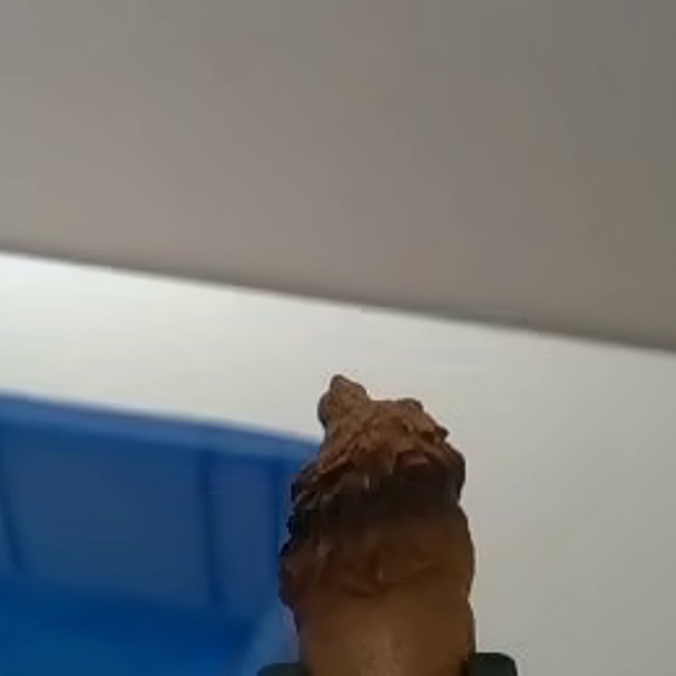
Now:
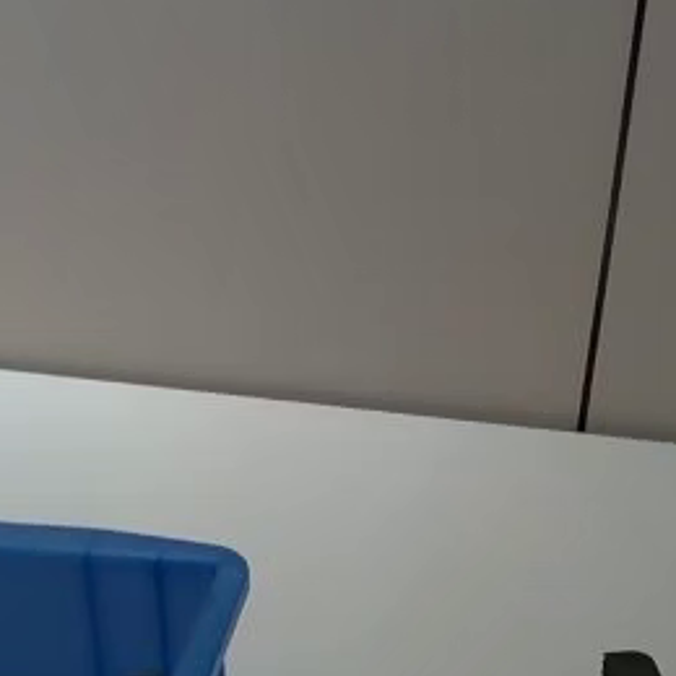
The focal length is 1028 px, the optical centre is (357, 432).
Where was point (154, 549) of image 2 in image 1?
[275, 447]
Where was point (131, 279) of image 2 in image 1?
[249, 176]
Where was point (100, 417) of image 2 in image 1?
[213, 316]
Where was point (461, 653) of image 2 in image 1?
[576, 575]
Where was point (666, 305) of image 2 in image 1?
out of view
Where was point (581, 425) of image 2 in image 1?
out of view
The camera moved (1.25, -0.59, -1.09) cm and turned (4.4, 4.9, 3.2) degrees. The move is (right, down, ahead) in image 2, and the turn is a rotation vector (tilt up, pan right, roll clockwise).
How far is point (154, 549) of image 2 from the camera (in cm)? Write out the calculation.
Match in image 1: (275, 447)
Lens distortion: small
With the camera's turn undone = (275, 447) rotated by (-4.4, -4.9, -3.2) degrees = (188, 534)
Shift in x = 188 - 154 = 34 px
Pixels from centre = 188 - 357 = -169 px
Depth = (focal length * move right - pixels from centre * move ahead) / shift = (1028 * 1.25 - (-169) * (-1.09)) / 34 = (1285 - 184.21) / 34 = 1100.79 / 34 = 32.4 cm
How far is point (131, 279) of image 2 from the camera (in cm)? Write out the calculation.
Match in image 1: (249, 176)
Lens distortion: small
With the camera's turn undone = (249, 176) rotated by (-4.4, -4.9, -3.2) degrees = (150, 264)
Shift in x = 150 - 131 = 19 px
Pixels from centre = 150 - 357 = -207 px
Depth = (focal length * move right - pixels from centre * move ahead) / shift = (1028 * 1.25 - (-207) * (-1.09)) / 19 = (1285 - 225.63) / 19 = 1059.37 / 19 = 55.8 cm
